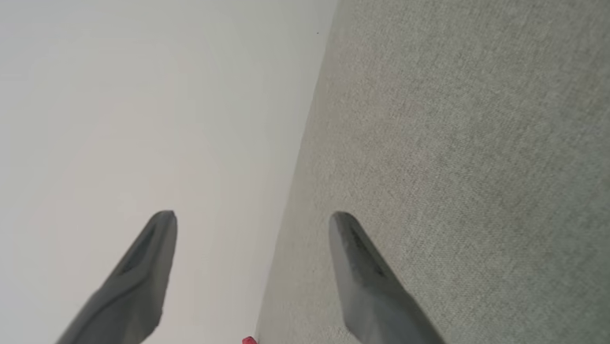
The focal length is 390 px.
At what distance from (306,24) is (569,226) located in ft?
1.548

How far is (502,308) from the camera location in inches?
6.11

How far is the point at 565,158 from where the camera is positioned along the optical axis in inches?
5.30

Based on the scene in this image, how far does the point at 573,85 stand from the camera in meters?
0.133

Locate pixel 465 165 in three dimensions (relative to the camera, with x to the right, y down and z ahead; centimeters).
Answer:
(6.7, -0.3, 17.5)

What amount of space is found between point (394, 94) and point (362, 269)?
0.158 m

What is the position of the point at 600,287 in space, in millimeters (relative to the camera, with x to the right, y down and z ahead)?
(85, 33, 124)

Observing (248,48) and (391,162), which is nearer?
(391,162)

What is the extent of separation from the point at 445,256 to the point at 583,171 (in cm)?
7.0

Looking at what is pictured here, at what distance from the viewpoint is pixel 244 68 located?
1.797 feet

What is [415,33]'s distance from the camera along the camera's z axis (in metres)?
0.213

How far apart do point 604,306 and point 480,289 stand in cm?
4.6

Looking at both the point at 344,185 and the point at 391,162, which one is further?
the point at 344,185

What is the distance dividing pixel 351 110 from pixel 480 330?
161 mm

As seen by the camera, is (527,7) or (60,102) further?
(60,102)

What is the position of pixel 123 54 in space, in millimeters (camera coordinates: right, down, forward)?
(-249, -162, 501)

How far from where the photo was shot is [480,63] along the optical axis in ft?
0.556

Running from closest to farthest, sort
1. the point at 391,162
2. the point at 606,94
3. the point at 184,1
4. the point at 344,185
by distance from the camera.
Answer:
the point at 606,94 < the point at 391,162 < the point at 344,185 < the point at 184,1

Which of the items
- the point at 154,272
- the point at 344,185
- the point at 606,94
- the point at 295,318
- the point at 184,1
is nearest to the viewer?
the point at 154,272

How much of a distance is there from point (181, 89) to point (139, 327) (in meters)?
0.505

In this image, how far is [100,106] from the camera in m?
0.522

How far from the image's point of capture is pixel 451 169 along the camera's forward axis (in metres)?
0.182

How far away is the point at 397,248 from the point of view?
0.215 metres
